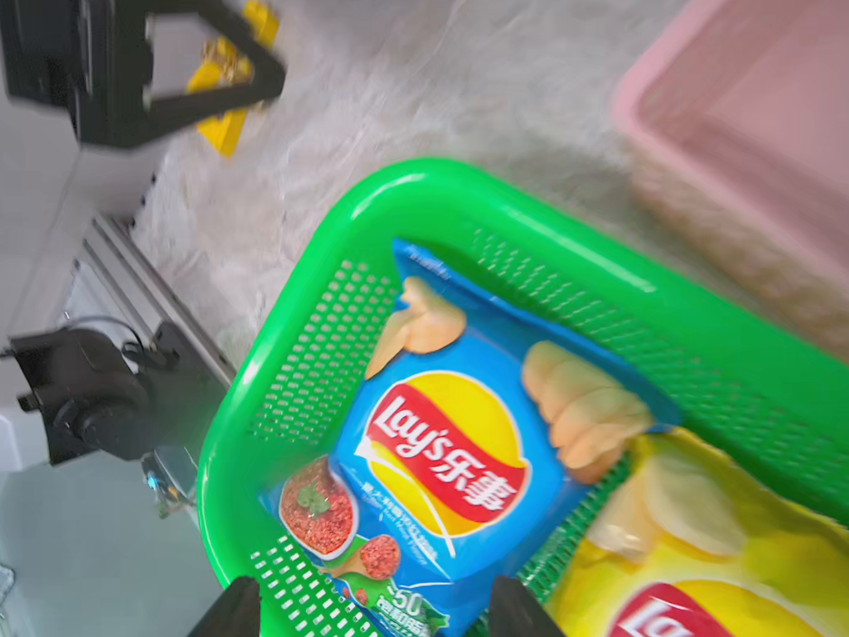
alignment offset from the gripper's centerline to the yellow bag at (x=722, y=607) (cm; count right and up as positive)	(+13.1, -6.0)
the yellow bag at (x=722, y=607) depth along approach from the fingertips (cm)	3.7
